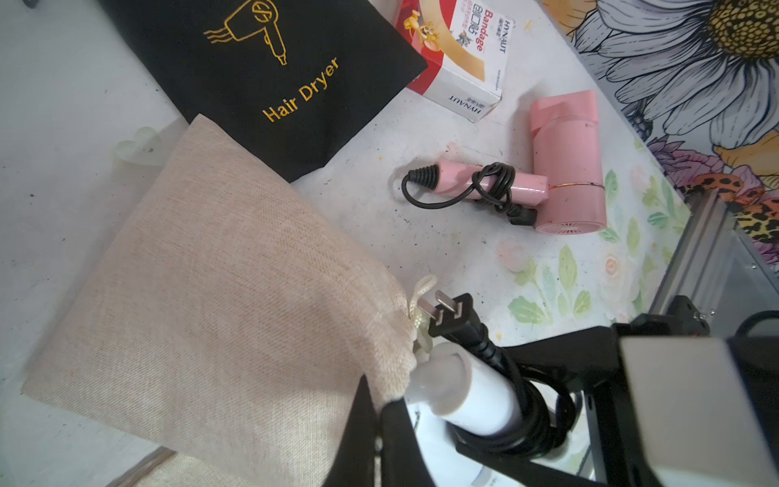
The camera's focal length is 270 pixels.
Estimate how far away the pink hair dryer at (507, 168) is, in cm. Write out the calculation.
Physical size ≈ 21.7 cm
Edge pixels: (404, 177), (600, 160)
Size in the image = √((600 − 404)² + (177 − 160)²) = 197 px
Depth = focal length × physical size ÷ size in the image = 270 × 21.7 ÷ 197 = 29.7 cm
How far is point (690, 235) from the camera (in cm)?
43.9
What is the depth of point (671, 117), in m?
0.46
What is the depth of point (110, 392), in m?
0.17
